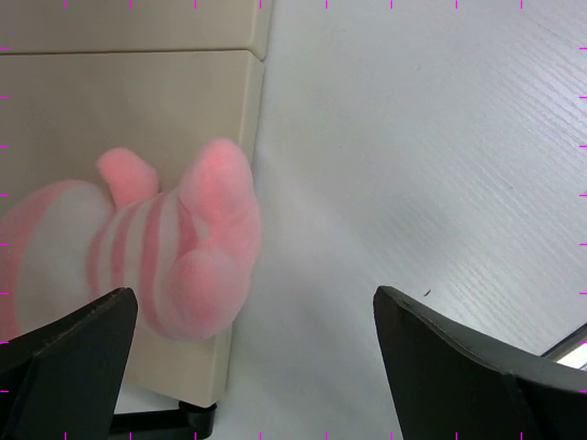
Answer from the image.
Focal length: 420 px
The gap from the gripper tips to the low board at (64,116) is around 0.231 m.
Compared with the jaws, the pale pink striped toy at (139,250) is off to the left.
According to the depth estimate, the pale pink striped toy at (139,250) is 0.208 m from the camera.
